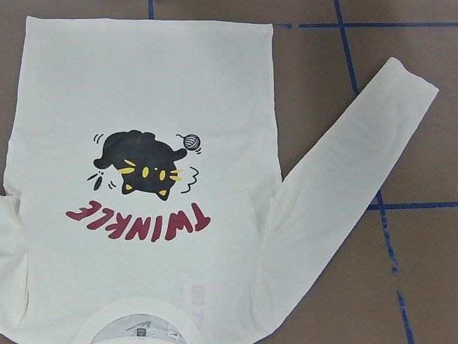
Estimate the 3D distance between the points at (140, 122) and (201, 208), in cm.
19.5
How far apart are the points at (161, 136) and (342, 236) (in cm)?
35.8
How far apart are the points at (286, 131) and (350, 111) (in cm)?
13.1
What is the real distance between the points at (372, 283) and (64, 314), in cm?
49.9
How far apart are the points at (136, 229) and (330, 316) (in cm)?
34.3
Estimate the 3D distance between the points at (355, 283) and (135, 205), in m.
0.386
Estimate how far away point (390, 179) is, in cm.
87.9
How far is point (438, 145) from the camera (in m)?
0.917
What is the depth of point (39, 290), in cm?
76.6
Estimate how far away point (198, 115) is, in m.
0.912
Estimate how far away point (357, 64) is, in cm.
97.9
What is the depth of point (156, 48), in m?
0.969
